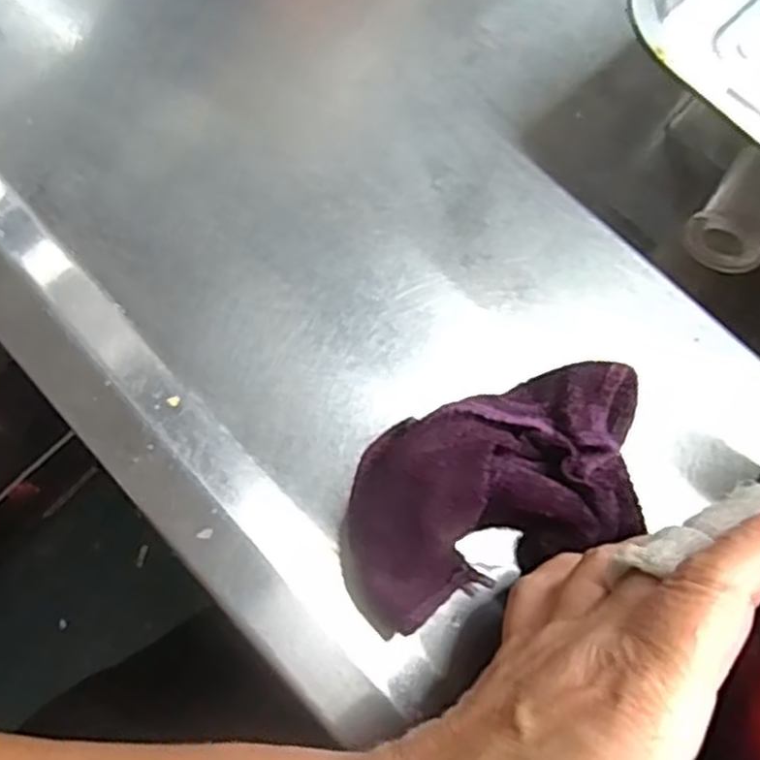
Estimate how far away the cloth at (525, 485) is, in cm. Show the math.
Endpoints: (341, 542), (635, 413)
Physical size: about 11.6 cm
Apparent size = sqrt((635 - 341)^2 + (542 - 413)^2) = 321 px
Focal length: about 770 px
Distance from the camera = focal length * physical size / apparent size = 770 * 11.6 / 321 = 27.8 cm
